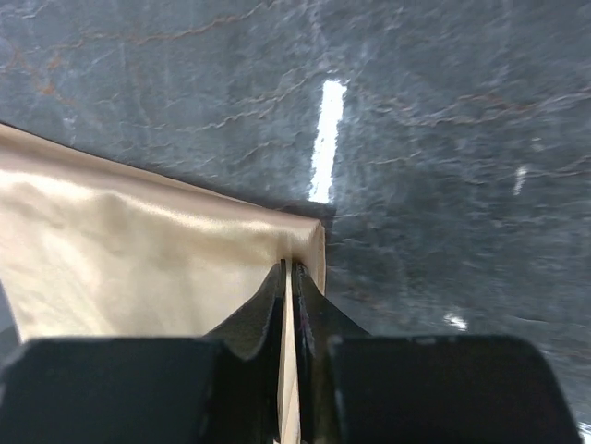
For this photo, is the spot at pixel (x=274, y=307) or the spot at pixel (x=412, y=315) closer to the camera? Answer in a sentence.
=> Checking the spot at pixel (x=274, y=307) against the spot at pixel (x=412, y=315), the one with less depth is the spot at pixel (x=274, y=307).
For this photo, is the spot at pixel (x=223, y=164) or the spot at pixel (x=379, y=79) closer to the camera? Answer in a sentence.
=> Checking the spot at pixel (x=223, y=164) against the spot at pixel (x=379, y=79), the one with less depth is the spot at pixel (x=379, y=79).
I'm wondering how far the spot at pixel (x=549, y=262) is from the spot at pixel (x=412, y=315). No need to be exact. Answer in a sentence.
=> The segment joining the spot at pixel (x=412, y=315) and the spot at pixel (x=549, y=262) has a length of 50 millimetres.
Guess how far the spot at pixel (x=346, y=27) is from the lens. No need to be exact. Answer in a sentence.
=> The depth of the spot at pixel (x=346, y=27) is 114 millimetres.
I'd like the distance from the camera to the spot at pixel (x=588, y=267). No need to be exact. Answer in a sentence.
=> Measured from the camera, the spot at pixel (x=588, y=267) is 108 millimetres away.
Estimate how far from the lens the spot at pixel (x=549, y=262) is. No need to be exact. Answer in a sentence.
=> Along the camera's viewing axis, the spot at pixel (x=549, y=262) is 112 millimetres out.
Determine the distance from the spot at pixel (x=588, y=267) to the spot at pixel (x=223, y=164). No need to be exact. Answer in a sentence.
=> The spot at pixel (x=588, y=267) and the spot at pixel (x=223, y=164) sit about 133 millimetres from each other.
